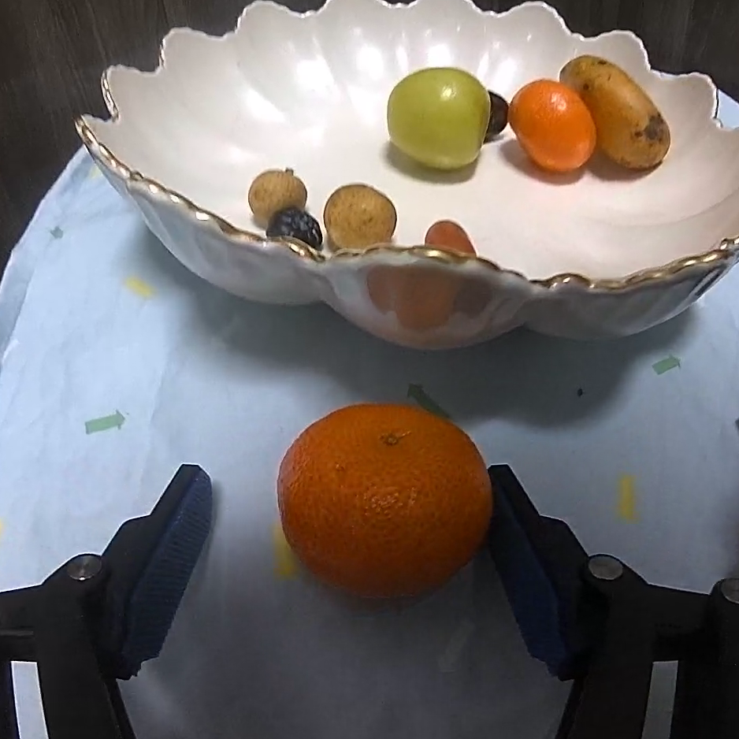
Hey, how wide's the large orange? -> 0.044 meters.
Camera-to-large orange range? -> 0.087 meters.
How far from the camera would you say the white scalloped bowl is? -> 0.098 meters.
